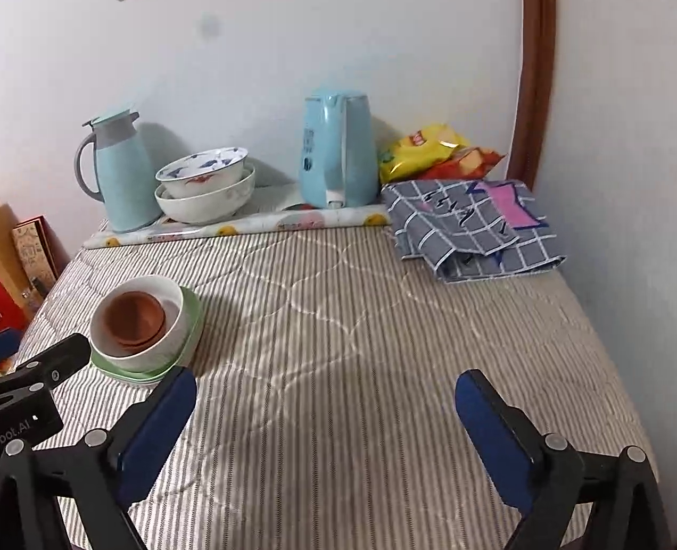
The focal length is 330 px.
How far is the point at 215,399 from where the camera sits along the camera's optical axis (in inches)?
12.21

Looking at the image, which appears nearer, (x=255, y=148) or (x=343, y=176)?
(x=343, y=176)

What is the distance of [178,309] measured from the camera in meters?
0.334

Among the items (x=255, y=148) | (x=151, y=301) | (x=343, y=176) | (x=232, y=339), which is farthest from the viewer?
(x=255, y=148)

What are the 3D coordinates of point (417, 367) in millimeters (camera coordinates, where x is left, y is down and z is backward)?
(-86, 101, -341)

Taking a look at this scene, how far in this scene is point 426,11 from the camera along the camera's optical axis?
47.1 centimetres

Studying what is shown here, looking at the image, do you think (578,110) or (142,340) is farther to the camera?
(578,110)

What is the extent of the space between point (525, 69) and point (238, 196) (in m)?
0.660

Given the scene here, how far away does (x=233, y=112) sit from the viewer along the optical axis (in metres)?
0.581

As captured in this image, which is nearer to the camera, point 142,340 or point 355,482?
point 355,482

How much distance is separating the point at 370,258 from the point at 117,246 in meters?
0.482

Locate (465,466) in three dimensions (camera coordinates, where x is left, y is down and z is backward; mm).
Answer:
(-120, 178, -251)

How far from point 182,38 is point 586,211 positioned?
0.851 metres

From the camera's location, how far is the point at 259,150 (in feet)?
2.096

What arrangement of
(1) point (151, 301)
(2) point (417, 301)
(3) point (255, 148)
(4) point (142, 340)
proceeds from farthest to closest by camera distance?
(3) point (255, 148) > (2) point (417, 301) > (1) point (151, 301) > (4) point (142, 340)

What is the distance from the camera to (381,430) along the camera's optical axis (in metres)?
0.286

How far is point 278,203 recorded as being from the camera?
617 millimetres

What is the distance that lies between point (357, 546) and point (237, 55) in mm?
751

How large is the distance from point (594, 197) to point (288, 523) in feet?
2.193

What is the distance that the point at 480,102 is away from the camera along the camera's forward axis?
23.43 inches

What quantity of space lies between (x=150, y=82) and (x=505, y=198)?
72.2 cm

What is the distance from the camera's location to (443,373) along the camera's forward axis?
0.333 m

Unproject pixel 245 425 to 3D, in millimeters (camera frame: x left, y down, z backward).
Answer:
(91, 149, -289)
